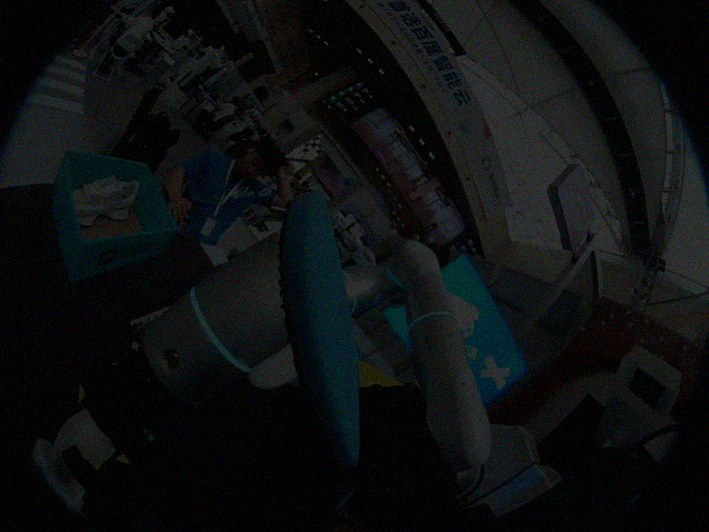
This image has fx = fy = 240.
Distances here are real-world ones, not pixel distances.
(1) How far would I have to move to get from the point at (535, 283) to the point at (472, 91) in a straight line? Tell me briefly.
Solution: About 4.63 metres apart.
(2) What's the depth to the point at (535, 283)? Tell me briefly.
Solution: About 2.47 metres.
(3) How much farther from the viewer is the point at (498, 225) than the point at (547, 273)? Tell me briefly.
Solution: by 1.42 metres
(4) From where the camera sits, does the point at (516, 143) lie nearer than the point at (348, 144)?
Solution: yes
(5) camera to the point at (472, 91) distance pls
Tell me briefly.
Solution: Estimated at 3.78 metres.
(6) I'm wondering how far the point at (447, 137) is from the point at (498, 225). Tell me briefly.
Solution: Just about 2.58 metres.
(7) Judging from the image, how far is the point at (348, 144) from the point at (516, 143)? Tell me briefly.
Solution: approx 4.18 metres
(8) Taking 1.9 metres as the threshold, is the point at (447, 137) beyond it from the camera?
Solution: yes
